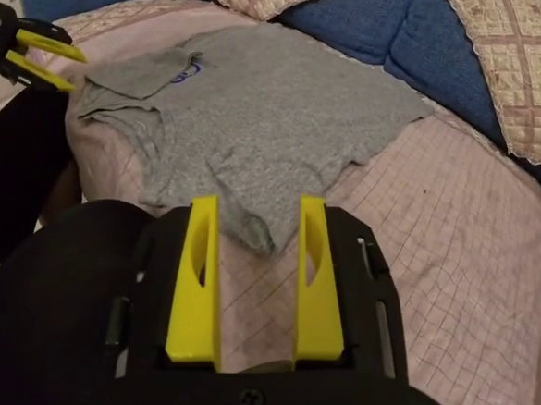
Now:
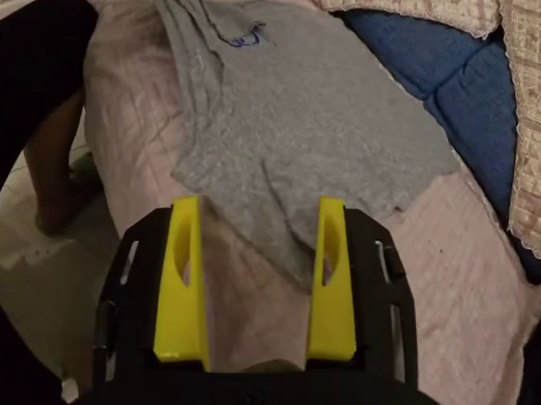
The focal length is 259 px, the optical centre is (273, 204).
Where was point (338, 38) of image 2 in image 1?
[277, 39]
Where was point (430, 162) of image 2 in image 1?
[393, 114]
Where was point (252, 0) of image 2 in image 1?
[192, 37]
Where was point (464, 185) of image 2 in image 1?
[444, 125]
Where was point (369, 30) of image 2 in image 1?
[306, 22]
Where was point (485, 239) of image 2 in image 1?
[481, 169]
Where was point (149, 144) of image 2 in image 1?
[121, 177]
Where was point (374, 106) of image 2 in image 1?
[320, 85]
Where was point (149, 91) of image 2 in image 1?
[113, 138]
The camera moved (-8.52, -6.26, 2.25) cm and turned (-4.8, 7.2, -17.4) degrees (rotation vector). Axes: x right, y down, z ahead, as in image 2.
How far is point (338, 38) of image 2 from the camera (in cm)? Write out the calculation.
In image 1: (277, 39)
Lens distortion: too large to triangulate
Depth by eye ≈ 55.1 cm
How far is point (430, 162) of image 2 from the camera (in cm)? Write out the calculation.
In image 1: (393, 114)
Lens distortion: too large to triangulate
Depth by eye ≈ 47.1 cm
